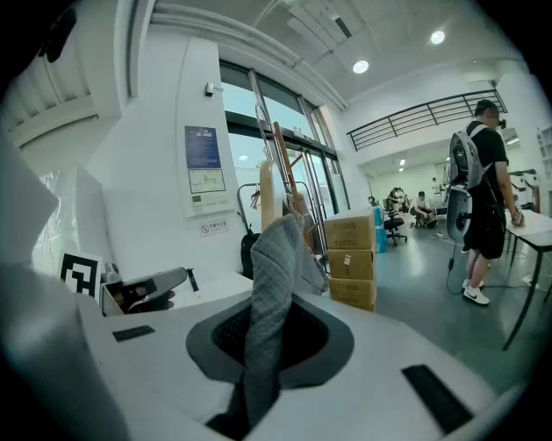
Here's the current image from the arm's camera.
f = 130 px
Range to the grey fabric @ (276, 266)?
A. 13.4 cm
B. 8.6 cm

B

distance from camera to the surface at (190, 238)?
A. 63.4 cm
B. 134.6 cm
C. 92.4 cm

C

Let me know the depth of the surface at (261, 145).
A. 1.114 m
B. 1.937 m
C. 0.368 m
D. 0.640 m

B

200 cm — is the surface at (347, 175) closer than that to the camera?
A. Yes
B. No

B

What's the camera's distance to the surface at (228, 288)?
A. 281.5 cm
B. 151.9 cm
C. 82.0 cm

C

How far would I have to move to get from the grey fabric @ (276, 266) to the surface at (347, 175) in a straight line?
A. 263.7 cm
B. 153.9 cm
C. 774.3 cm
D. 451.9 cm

D

